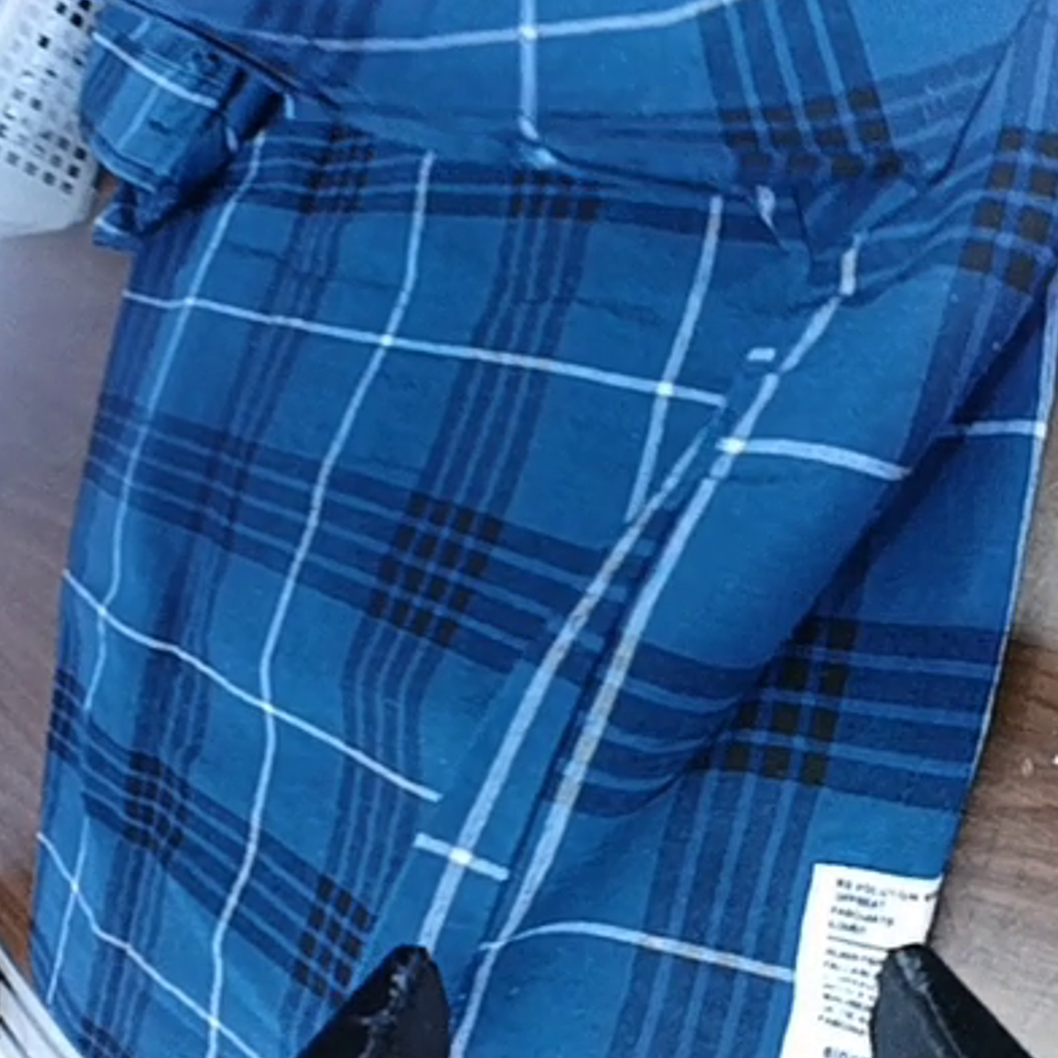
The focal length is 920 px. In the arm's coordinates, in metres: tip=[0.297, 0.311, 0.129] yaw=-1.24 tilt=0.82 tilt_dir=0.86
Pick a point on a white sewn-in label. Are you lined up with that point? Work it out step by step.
White sewn-in label: pixel (862, 913)
Going straight down, the gripper lands at: (884, 880)
Gap right in the picture ≈ -0.004 m
Gap up in the picture ≈ -0.007 m
Picture right, in the arm's axes = (cos(yaw), sin(yaw)) = (cos(-1.24), sin(-1.24)) = (0.325, -0.946)
Picture up, in the arm's axes = (-sin(yaw), cos(yaw)) = (0.946, 0.325)
Move = gap right × picture right + gap up × picture up = -0.004 × (0.325, -0.946) + (-0.007) × (0.946, 0.325) = (-0.008, 0.002) m
Goal = tip + move = (0.297, 0.311) + (-0.008, 0.002) = (0.289, 0.313) m
Distance to move = √((-0.008)² + 0.002²) = 0.008 m
Lined up (within 0.02 m)? 0.008 < 0.02, so yes
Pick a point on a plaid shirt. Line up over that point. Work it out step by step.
Plaid shirt: pixel (605, 230)
Going straight down, the gripper lands at: (884, 880)
Gap right in the picture ≈ -0.066 m
Gap up in the picture ≈ 0.171 m
Picture right, in the arm's axes = (cos(yaw), sin(yaw)) = (cos(-1.24), sin(-1.24)) = (0.325, -0.946)
Picture up, in the arm's axes = (-sin(yaw), cos(yaw)) = (0.946, 0.325)
Move = gap right × picture right + gap up × picture up = -0.066 × (0.325, -0.946) + 0.171 × (0.946, 0.325) = (0.140, 0.118) m
Goal = tip + move = (0.297, 0.311) + (0.140, 0.118) = (0.437, 0.429) m
Distance to move = √(0.140² + 0.118²) = 0.183 m
Lined up already (within 0.02 m)? 0.183 ≥ 0.02, so no
